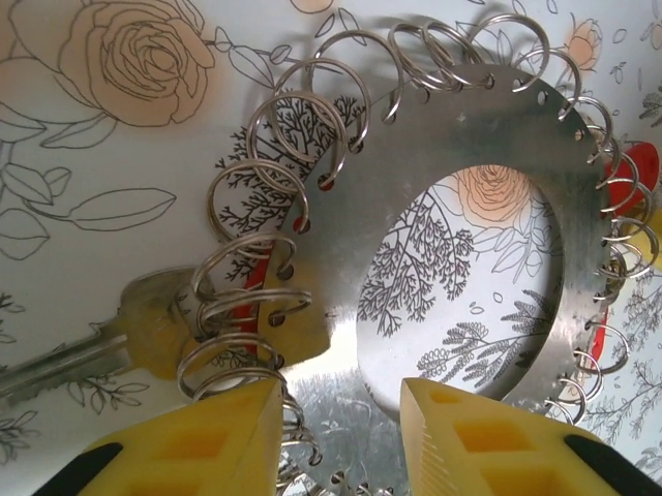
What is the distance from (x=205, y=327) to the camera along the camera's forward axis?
0.315 ft

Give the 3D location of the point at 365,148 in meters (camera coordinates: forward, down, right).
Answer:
(0.105, -0.026, 0.008)

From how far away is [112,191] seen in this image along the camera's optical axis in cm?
8.3

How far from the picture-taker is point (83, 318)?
0.084 m

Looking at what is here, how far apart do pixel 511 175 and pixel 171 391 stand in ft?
0.399

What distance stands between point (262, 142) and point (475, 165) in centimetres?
6.7

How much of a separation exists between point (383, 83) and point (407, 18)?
0.062ft

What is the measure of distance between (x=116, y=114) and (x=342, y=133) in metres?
0.051

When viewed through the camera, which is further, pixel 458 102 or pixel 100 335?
pixel 458 102

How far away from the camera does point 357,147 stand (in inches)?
4.09

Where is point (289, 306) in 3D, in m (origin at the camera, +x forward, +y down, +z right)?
(0.103, 0.015, -0.012)

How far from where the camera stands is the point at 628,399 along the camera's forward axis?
199 mm

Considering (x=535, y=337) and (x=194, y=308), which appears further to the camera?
(x=535, y=337)

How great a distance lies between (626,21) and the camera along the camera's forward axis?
5.89 inches

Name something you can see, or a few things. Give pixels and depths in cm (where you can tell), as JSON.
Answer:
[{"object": "yellow-headed silver key", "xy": [155, 327], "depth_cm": 9.1}, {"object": "flat silvery metal keyring", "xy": [485, 135]}, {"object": "small wire split rings", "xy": [247, 300]}]

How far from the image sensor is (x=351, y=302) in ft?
0.371

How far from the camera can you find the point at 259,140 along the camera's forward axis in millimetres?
95

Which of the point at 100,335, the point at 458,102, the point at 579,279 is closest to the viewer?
the point at 100,335
